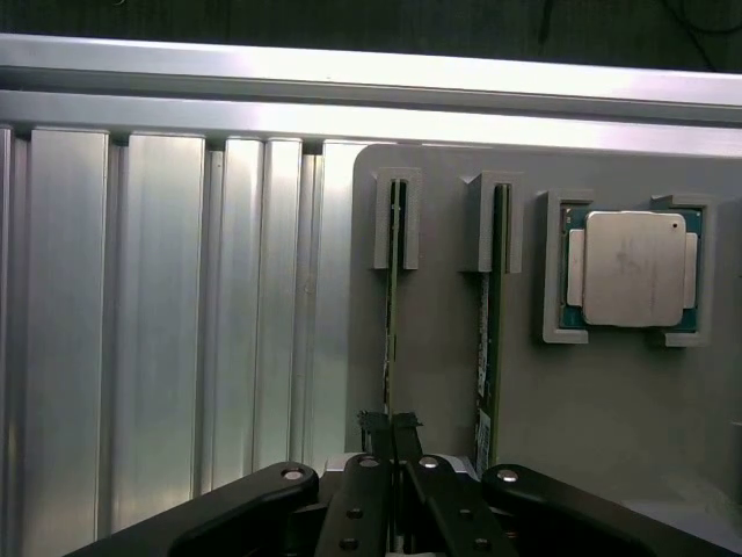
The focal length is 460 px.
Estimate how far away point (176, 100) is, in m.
0.186
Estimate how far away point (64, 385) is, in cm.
18.7
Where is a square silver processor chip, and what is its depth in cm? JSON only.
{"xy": [634, 248], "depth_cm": 16.8}
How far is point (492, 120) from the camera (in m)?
0.190
